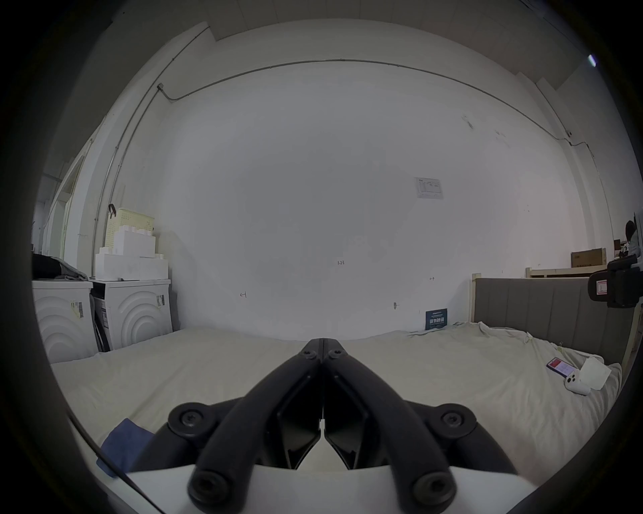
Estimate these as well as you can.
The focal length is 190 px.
- Tell me: the spot at (288, 347) or the spot at (329, 111), which is nearer the camera?
- the spot at (288, 347)
- What's the distance to the spot at (339, 213) from the camera position in mm?
- 1180 mm
- Camera-wise, the spot at (374, 291) or the spot at (226, 371), which is closer?
- the spot at (226, 371)
- Give me the range from the camera to the spot at (288, 284). [mm]
- 1159 mm
- quick q: the spot at (401, 203) under 3000 mm from the cam?
- yes
- Kindly provide the distance between the spot at (401, 203) and the spot at (226, 371). [mm]
- 1340 mm
